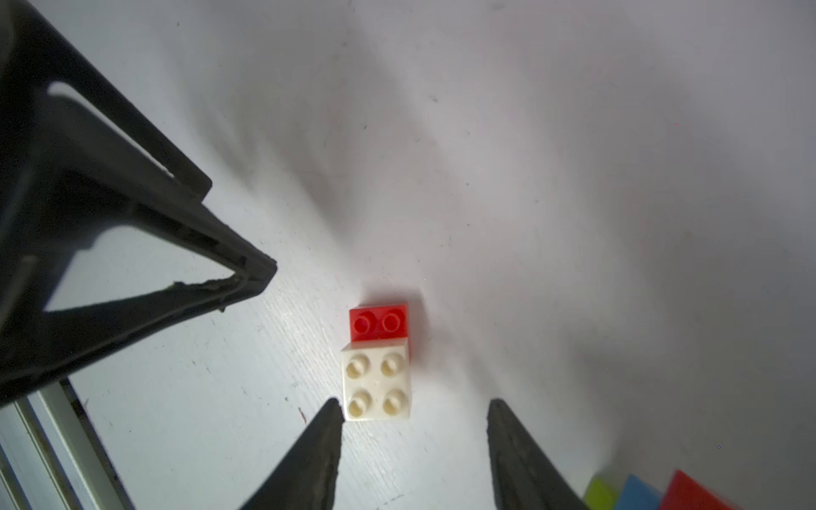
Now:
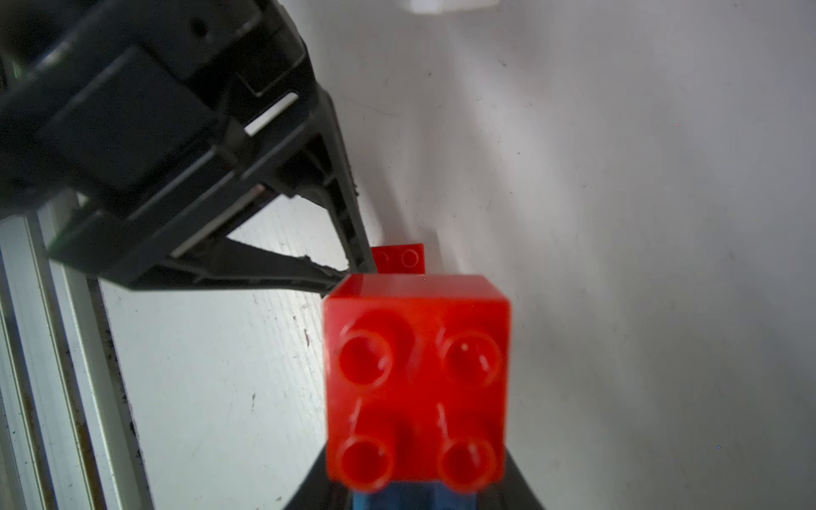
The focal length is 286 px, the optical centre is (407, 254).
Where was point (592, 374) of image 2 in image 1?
[581, 380]
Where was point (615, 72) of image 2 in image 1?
[544, 81]
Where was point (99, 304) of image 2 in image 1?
[89, 432]
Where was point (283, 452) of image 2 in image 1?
out of view
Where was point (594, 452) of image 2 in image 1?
[597, 453]
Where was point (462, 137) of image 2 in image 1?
[410, 181]
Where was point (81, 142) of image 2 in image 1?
moved
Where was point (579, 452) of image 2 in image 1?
[584, 457]
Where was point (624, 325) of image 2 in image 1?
[602, 326]
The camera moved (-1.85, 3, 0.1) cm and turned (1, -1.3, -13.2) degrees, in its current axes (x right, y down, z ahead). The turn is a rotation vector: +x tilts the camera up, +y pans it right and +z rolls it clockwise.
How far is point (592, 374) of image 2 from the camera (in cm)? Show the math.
In image 1: (581, 380)
Lens distortion: small
With the camera's turn undone = (581, 380) rotated by (-1, 1.3, 13.2) degrees = (557, 426)
Disparity in y = 426 - 374 = 52 px
Pixels from centre = 426 - 254 = 172 px
Depth = (focal length * move down - pixels from centre * move ahead) / disparity = (286 * 3 - 172 * 0.1) / 52 = (858 - 17.2) / 52 = 840.8 / 52 = 16.2 cm
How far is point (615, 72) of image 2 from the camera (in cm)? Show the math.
In image 1: (544, 81)
Lens distortion: small, but non-square pixels can throw off triangulation
Depth by eye ≈ 17.4 cm
